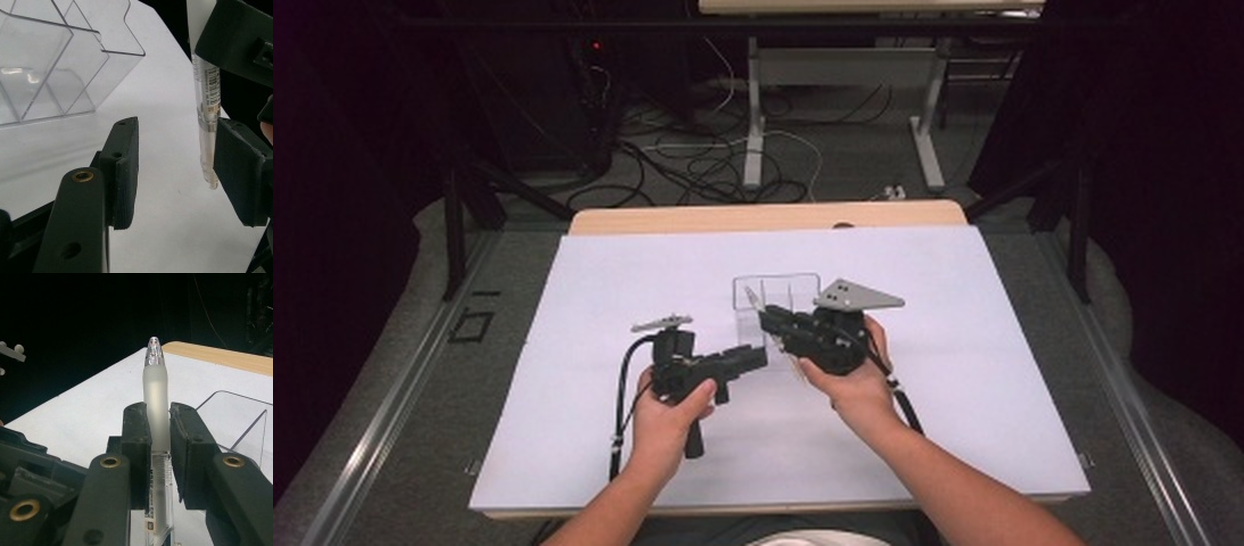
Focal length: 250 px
Give the depth of point [59, 202] relative to the camera. Reply in plain English.
Answer: Roughly 2.6 inches from the viewpoint.
Give the depth of the tray located at [33, 73] relative to the camera. Reply in plain English.
Answer: Roughly 6.3 inches from the viewpoint.
Give the depth of point [236, 255] relative to the camera. Reply in plain English.
Answer: Roughly 11.2 inches from the viewpoint.
Give the depth of point [208, 88] relative to the camera. Reply in plain English.
Answer: Roughly 4.3 inches from the viewpoint.
Give the depth of point [58, 86] relative to the camera. Reply in plain English.
Answer: Roughly 7.4 inches from the viewpoint.
Give the depth of point [116, 259] relative to the camera. Reply in plain English.
Answer: Roughly 7.6 inches from the viewpoint.
